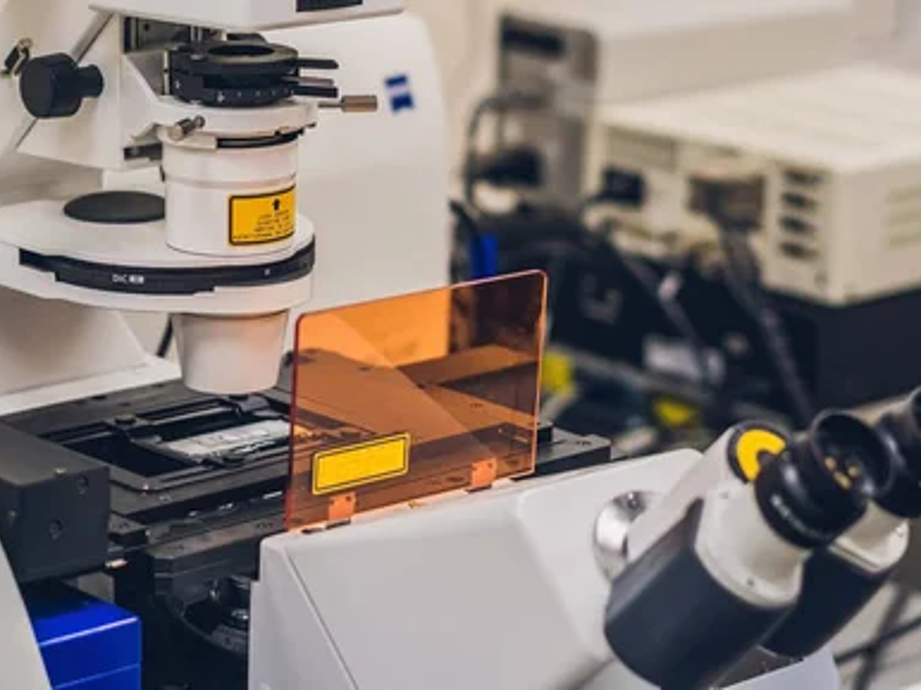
The camera is separated from the control box located at (874, 175) by 263 centimeters.
